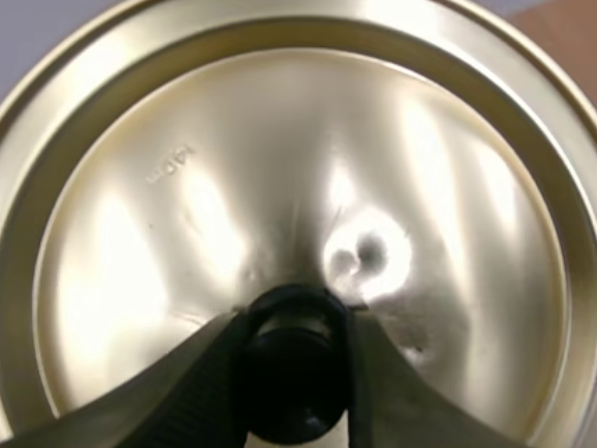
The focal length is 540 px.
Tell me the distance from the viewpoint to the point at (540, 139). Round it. 15 centimeters
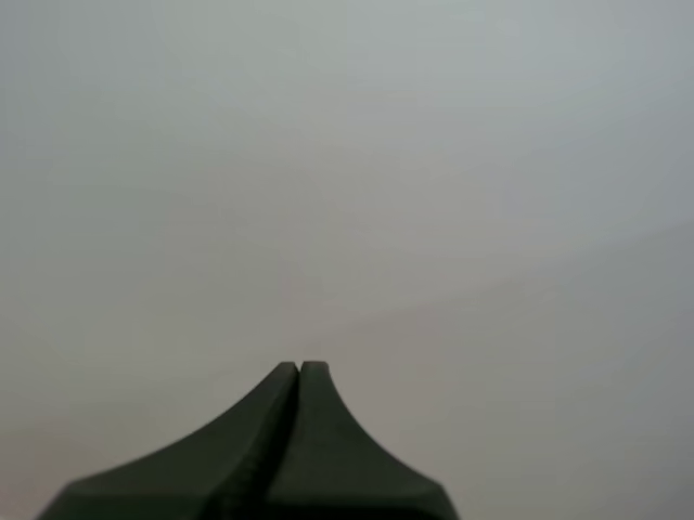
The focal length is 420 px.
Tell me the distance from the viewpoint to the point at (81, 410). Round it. 36 centimeters
